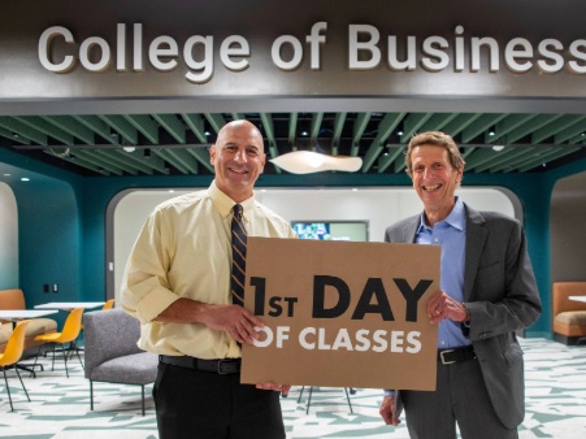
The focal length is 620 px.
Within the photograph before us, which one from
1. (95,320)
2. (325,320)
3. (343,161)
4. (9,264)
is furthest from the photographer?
(9,264)

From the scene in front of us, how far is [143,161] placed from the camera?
403 inches

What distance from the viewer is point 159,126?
8.73 meters

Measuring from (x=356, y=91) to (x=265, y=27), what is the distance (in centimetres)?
71

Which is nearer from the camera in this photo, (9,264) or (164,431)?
(164,431)

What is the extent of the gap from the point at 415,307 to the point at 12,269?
10.9m

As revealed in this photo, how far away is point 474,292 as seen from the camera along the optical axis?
1998 mm

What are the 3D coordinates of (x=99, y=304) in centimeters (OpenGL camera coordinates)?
(-309, -136, -1008)

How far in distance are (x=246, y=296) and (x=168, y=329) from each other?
0.28 meters

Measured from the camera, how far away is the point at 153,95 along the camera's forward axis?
4013mm

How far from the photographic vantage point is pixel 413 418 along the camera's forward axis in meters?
2.03

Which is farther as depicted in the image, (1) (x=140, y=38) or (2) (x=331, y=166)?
(2) (x=331, y=166)

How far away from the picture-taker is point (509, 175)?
38.3 feet

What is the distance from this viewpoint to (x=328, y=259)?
1.79 metres

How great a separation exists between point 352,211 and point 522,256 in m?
12.6

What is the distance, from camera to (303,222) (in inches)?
573

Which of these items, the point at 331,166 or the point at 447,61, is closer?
the point at 447,61

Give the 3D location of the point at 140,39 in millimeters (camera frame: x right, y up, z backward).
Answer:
(-962, 1141, -3995)

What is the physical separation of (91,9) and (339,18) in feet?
5.15

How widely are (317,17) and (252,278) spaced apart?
2.68 m

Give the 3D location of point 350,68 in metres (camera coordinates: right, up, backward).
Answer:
(0.37, 0.97, -3.98)

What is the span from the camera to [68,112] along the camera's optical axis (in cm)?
442

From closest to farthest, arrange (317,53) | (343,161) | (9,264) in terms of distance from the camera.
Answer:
(317,53) < (343,161) < (9,264)
